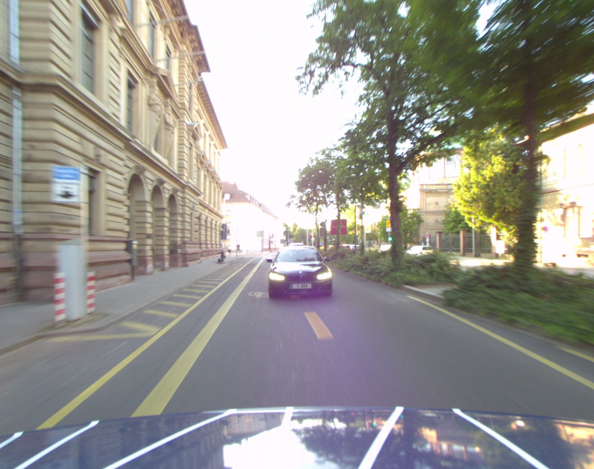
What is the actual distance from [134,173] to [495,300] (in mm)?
14046

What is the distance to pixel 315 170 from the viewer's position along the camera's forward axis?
22.7 meters

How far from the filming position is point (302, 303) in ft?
29.4

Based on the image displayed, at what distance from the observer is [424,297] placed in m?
8.91

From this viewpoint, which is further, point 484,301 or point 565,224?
point 565,224

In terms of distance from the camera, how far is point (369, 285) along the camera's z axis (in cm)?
1271

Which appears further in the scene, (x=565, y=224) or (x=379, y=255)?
(x=565, y=224)

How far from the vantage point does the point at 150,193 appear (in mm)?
15964

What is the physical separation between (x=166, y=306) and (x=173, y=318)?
76.8 inches

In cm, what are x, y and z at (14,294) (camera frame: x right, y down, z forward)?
(-694, 148, 777)

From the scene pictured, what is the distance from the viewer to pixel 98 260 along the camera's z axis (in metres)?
10.2

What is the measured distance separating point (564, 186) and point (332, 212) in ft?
59.4

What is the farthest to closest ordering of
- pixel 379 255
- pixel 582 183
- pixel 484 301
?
pixel 582 183 > pixel 379 255 > pixel 484 301

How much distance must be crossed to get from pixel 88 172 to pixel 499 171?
30845mm

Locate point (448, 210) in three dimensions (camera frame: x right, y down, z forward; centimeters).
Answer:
(2129, -336, 4630)

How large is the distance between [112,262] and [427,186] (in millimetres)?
47316

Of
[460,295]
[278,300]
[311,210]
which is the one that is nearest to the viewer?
[460,295]

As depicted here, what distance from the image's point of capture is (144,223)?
15383 mm

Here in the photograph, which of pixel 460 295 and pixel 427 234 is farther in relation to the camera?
pixel 427 234

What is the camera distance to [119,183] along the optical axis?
12091mm

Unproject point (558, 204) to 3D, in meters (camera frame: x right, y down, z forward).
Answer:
(20.08, -2.28, 25.52)

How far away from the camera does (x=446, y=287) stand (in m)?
10.3

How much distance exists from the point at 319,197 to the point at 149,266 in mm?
17103
